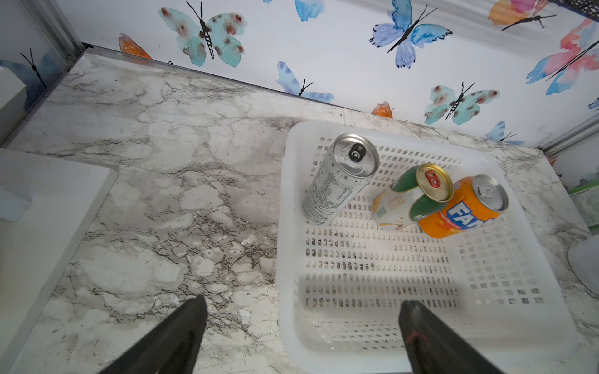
distance camera the point at x=238, y=235
0.306 m
What distance is the point at x=109, y=103 from the camera at?
0.356 m
So is the point at x=205, y=205 further from the camera than 0.78 m, would you say? Answer yes or no.
No
Seen from the camera, which is farther off, the point at x=519, y=189 or the point at x=361, y=300?
The point at x=519, y=189
How far back from the lens is the point at x=550, y=152?
0.583 m
Along the viewing direction, how far away is the point at x=82, y=110?
0.340 m
